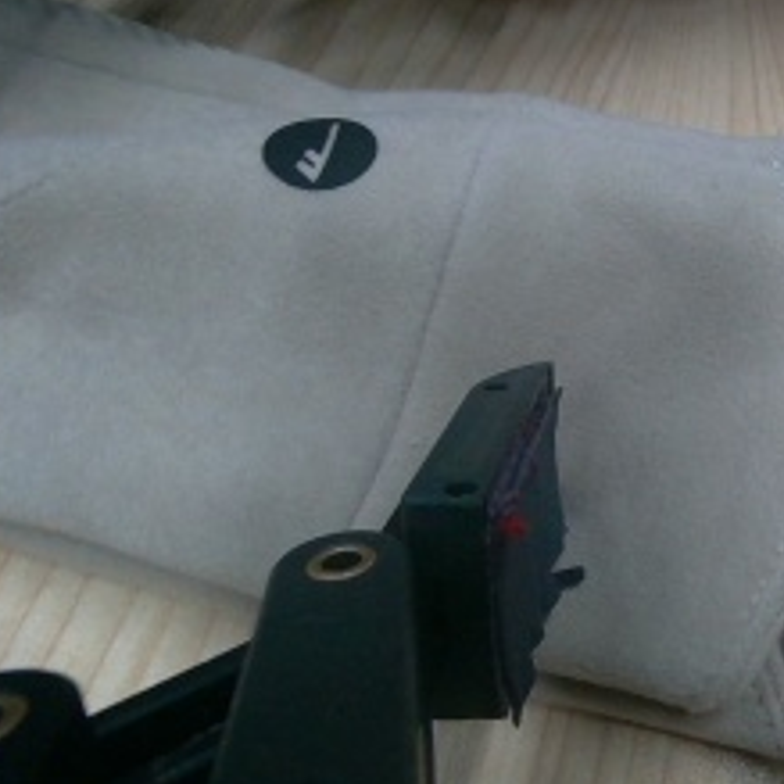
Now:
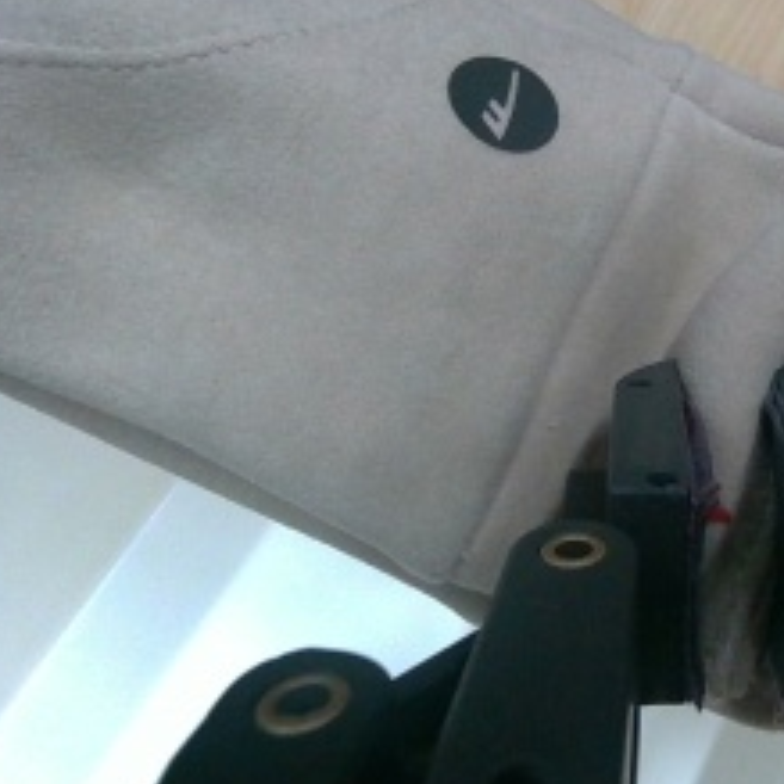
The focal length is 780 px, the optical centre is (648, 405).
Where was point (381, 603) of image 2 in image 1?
out of view
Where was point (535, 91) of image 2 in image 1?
moved
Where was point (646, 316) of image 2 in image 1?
moved
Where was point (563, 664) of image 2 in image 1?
on the gripper
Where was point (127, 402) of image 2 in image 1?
moved
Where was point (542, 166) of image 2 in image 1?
moved
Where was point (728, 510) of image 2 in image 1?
moved
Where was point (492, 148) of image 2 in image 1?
moved
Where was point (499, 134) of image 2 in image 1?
moved
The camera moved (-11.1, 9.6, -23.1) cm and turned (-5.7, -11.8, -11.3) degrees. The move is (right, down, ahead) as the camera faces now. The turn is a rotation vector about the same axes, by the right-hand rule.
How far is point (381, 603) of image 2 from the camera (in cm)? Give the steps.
Match in image 1: out of view, so can't triangulate
Depth ≈ 29.3 cm
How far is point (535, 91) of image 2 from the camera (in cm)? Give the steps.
Match in image 1: it moved, so can't triangulate
Depth ≈ 15.2 cm
